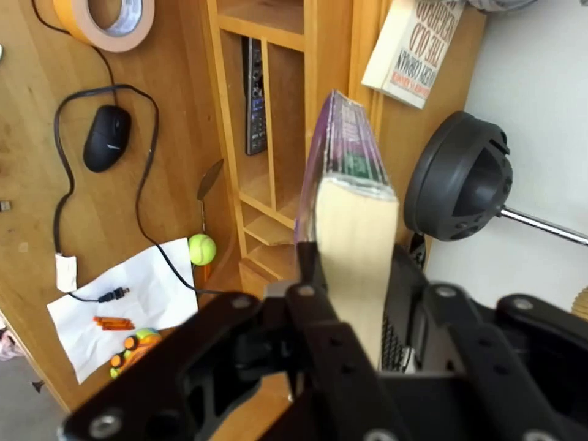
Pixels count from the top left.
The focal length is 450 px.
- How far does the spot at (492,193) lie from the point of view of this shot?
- 56.2 cm.
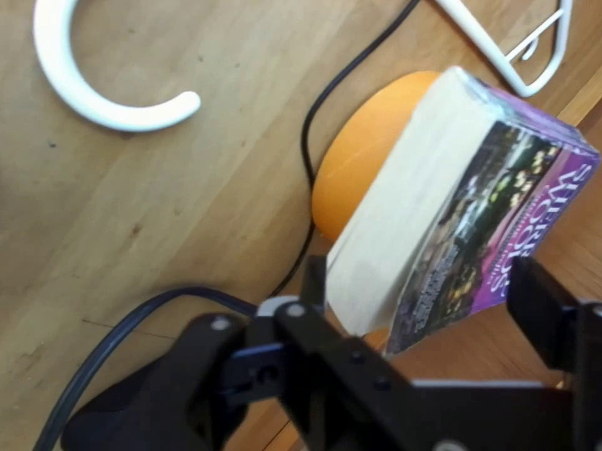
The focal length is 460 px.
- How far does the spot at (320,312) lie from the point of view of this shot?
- 12.3 cm.
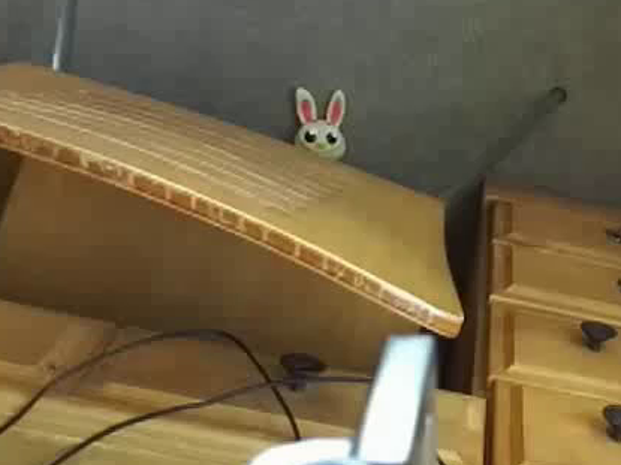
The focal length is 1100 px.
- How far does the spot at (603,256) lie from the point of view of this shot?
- 114.1 cm.
